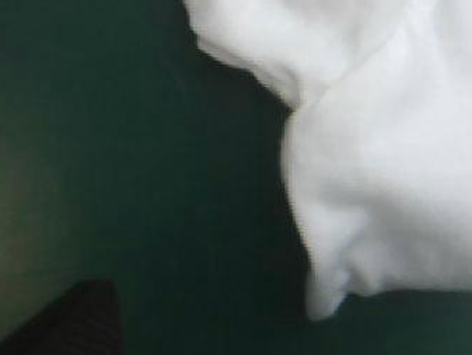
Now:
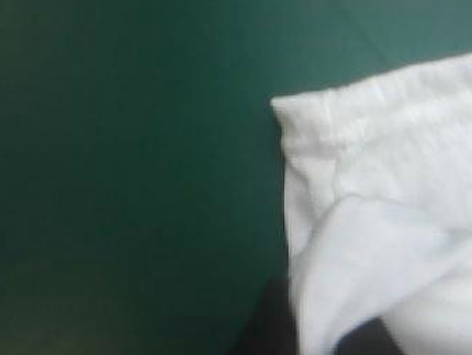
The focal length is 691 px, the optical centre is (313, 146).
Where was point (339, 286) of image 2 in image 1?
moved
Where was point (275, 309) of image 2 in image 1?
on the gripper
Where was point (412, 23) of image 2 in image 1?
out of view
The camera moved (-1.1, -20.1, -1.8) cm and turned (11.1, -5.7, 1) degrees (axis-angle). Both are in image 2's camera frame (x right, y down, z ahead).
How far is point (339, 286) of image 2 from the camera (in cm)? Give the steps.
Match in image 1: it moved, so can't triangulate
Depth ≈ 11.0 cm
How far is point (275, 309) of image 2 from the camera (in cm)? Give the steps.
Match in image 1: it moves with the camera, so can't triangulate
Depth ≈ 10.3 cm
